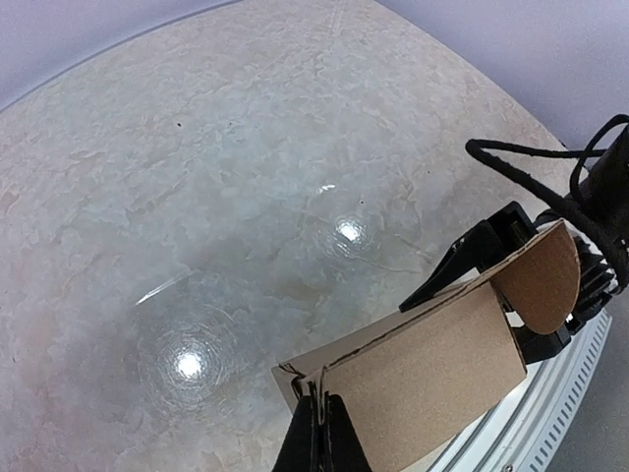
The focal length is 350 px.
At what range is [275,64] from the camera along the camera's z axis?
0.468 metres

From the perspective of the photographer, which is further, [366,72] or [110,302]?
[366,72]

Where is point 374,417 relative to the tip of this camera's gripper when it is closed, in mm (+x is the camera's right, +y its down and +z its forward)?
(21, 18, 24)

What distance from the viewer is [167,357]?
271mm

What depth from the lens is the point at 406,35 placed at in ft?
1.912

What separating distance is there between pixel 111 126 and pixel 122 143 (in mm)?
38

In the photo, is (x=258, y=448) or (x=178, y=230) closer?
(x=258, y=448)

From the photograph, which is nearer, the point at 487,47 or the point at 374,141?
the point at 374,141

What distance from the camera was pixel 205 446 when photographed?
0.242 metres

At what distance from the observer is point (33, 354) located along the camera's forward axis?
24.1 centimetres

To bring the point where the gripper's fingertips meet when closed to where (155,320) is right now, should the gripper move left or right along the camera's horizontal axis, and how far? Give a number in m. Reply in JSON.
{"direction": "left", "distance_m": 0.145}

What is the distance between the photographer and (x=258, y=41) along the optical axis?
1.608 feet

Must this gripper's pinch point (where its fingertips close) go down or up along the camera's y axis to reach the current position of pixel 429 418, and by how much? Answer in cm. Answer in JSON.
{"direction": "down", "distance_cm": 2.3}

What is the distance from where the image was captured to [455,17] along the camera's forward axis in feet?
1.963

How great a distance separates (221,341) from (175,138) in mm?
242

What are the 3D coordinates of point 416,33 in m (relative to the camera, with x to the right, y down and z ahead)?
(0.202, -0.406, 0.596)

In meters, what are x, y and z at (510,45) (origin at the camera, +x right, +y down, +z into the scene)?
(0.391, -0.382, 0.547)

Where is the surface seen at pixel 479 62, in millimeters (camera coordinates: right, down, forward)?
(352, -375, 627)

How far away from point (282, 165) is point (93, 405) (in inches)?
12.32

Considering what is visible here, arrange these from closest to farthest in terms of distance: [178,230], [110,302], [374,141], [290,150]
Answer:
[110,302], [178,230], [290,150], [374,141]

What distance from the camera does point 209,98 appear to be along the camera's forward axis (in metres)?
0.414

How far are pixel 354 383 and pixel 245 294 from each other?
0.205 meters

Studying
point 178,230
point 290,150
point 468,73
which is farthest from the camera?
point 468,73

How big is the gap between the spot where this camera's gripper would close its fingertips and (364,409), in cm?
3.3

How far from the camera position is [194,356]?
276mm

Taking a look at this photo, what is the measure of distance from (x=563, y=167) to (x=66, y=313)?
73.7cm

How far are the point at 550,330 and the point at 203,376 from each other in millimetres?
258
